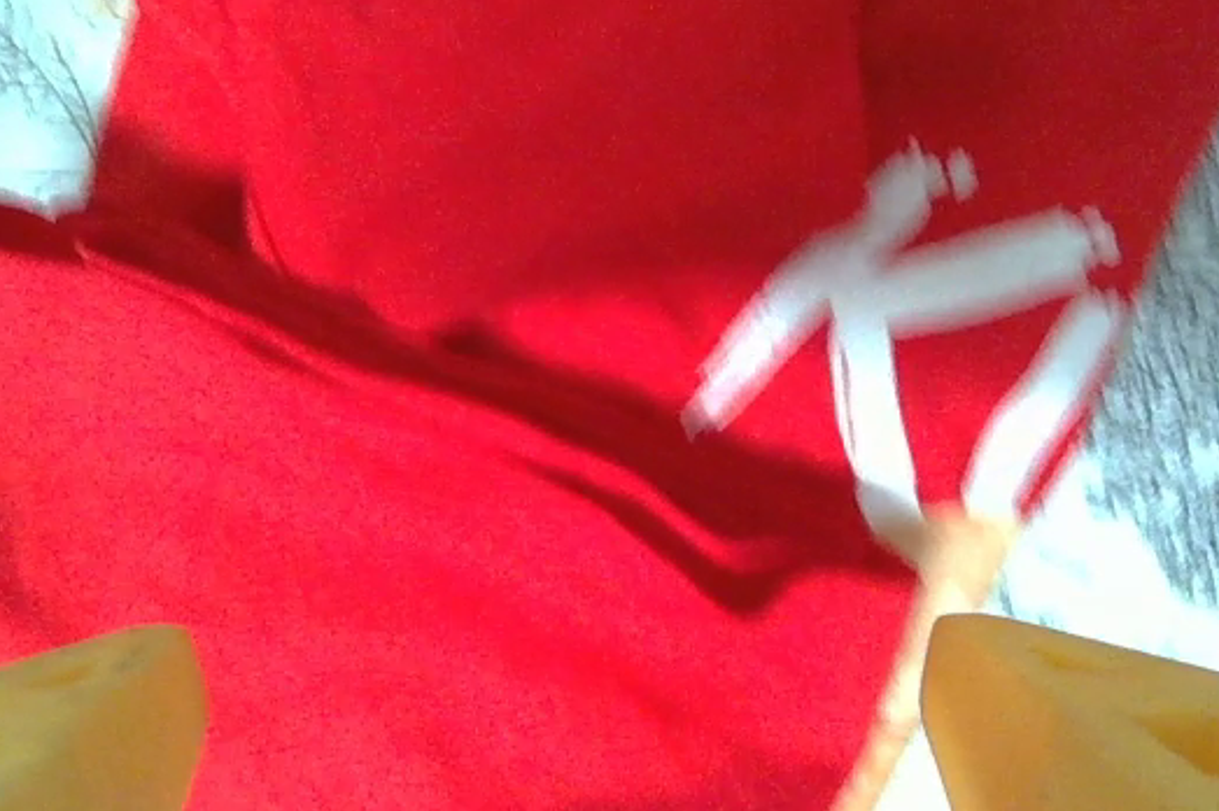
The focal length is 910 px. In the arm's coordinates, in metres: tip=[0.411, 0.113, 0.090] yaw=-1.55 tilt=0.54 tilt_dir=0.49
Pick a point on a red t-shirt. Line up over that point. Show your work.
Red t-shirt: pixel (642, 171)
Going straight down, the gripper lands at: (647, 553)
Error right in the image ≈ -0.001 m
Error up in the image ≈ 0.062 m
Image right, in the arm's axes = (cos(yaw), sin(yaw)) = (cos(-1.55), sin(-1.55)) = (0.021, -1.000)
Image up, in the arm's axes = (-sin(yaw), cos(yaw)) = (1.000, 0.021)
Move = error right × image right + error up × image up = -0.001 × (0.021, -1.000) + 0.062 × (1.000, 0.021) = (0.062, 0.002) m
New position = tip + move = (0.411, 0.113) + (0.062, 0.002) = (0.473, 0.115) m
Length of the move = √(0.062² + 0.002²) = 0.062 m
Lined up before the move (within 0.02 m)? 0.062 ≥ 0.02, so no
